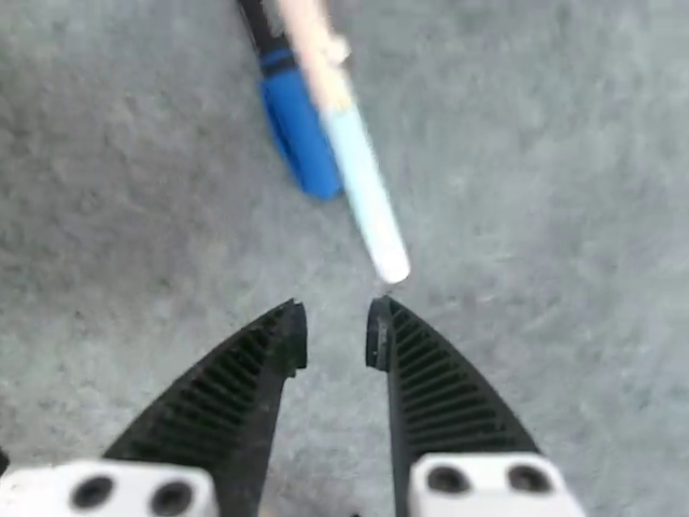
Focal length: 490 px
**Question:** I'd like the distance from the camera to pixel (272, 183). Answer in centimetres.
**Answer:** 16.2 centimeters

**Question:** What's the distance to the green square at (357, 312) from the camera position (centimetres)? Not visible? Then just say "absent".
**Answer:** absent

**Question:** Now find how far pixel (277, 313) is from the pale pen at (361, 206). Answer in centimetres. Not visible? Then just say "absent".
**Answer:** 5.2 centimeters

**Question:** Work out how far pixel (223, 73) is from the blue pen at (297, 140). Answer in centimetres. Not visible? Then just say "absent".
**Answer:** 3.0 centimeters

